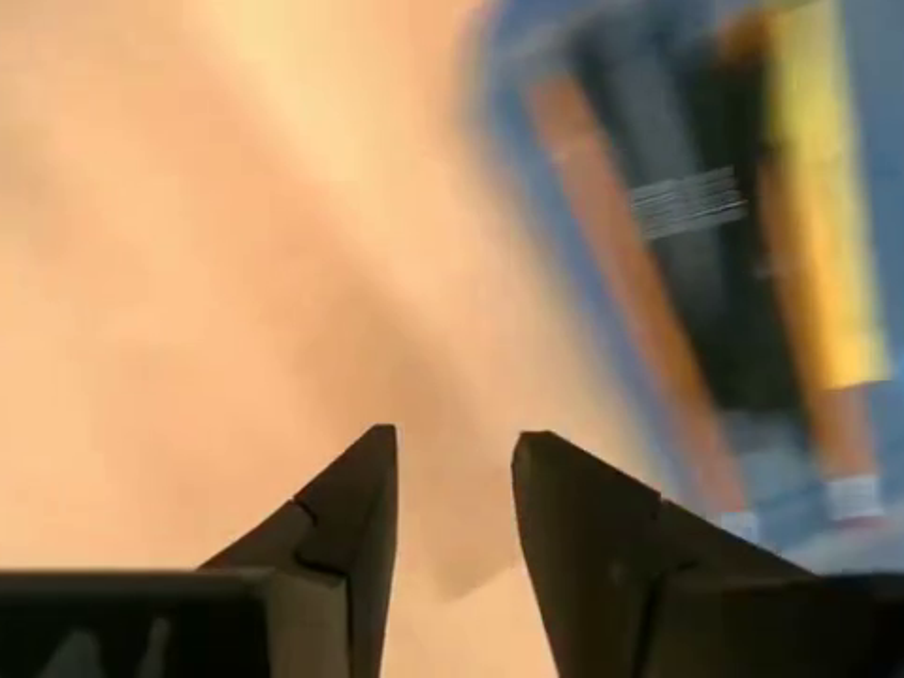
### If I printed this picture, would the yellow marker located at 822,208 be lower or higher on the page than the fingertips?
higher

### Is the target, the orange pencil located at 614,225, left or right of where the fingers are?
right

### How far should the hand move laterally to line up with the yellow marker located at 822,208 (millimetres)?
right 132 mm

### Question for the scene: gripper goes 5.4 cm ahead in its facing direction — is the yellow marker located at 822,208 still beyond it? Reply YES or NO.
YES

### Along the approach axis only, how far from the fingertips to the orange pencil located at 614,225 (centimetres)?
around 11.6 cm

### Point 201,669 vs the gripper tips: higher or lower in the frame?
lower

